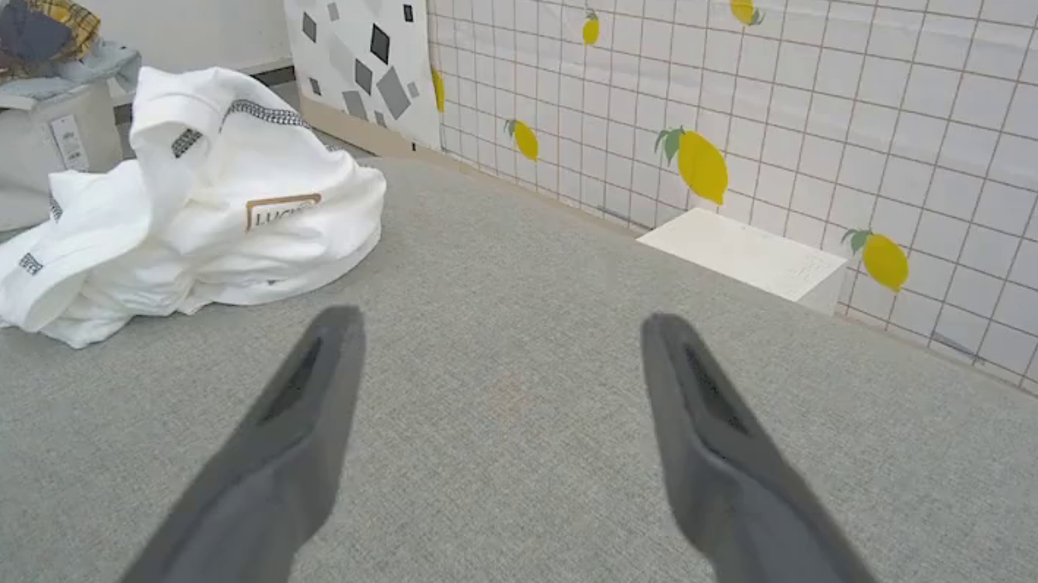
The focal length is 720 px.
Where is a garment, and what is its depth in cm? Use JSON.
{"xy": [232, 220], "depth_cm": 38.2}
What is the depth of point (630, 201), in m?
1.126
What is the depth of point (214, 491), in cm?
7.6
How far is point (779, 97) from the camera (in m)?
0.883
